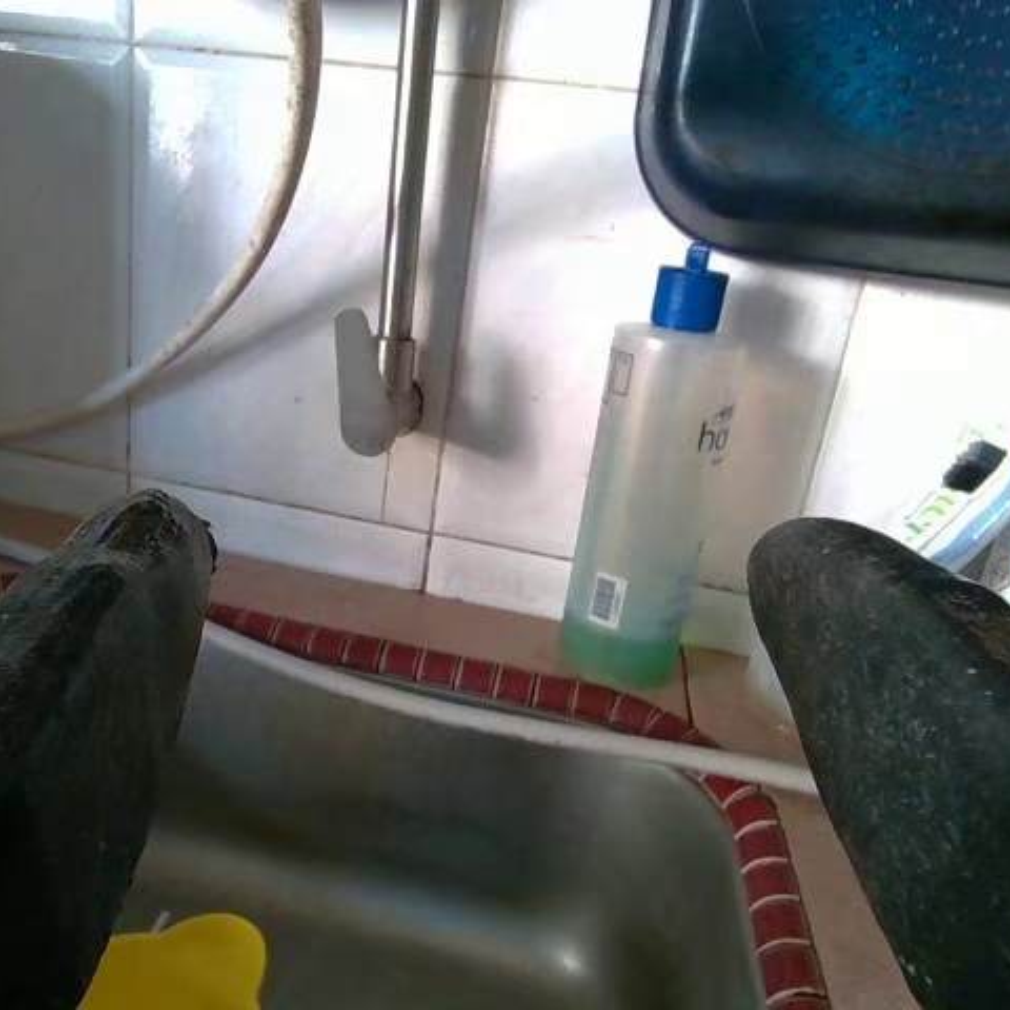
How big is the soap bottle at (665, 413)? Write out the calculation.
Real size: about 21.1 cm
Edges: (616, 687), (697, 242)
Size in the image = sqrt((697 - 616)^2 + (687 - 242)^2) = 452 px
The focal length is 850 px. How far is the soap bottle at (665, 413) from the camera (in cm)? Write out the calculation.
Depth = focal length * real size / size in the image = 850 * 21.1 / 452 = 39.7 cm
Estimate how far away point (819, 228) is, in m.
0.352
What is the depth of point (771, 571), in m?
0.098
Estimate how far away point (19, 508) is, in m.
0.529
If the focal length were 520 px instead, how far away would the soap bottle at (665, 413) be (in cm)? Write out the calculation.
Depth = focal length * real size / size in the image = 520 * 21.1 / 452 = 24.3 cm
